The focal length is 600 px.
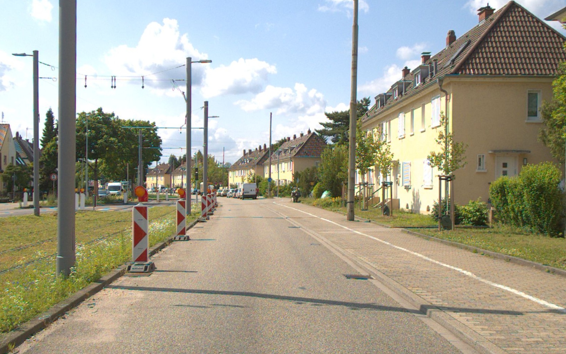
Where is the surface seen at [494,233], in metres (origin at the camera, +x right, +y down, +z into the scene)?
(6.20, 1.59, 17.70)

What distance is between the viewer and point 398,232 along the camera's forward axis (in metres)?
19.8

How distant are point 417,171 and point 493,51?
25.1ft

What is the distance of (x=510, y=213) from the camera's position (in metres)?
20.7

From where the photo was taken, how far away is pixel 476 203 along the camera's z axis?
23894 millimetres

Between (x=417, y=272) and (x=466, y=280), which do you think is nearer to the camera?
(x=466, y=280)

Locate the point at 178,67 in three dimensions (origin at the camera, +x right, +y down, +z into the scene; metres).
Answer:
(-5.82, -5.84, 33.24)

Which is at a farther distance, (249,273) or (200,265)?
(200,265)

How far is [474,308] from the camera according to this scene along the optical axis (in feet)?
24.7

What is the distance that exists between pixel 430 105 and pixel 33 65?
70.4 ft

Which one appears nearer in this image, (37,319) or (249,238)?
(37,319)

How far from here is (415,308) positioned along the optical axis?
7825mm

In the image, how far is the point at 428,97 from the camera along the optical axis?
31.7 m

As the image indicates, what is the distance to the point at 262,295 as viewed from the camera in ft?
26.7

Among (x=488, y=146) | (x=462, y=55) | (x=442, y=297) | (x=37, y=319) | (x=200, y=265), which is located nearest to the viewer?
(x=37, y=319)

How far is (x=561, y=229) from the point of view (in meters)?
18.1

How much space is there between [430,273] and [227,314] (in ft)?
15.9

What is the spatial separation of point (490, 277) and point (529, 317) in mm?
3321

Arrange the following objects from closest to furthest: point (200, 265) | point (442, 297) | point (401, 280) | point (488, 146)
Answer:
point (442, 297)
point (401, 280)
point (200, 265)
point (488, 146)

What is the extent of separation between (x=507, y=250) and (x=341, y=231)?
25.1 ft

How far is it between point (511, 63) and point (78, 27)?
925 inches

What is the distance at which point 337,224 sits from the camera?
24.3m

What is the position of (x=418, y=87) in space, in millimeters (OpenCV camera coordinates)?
(7869, -4957, 35181)
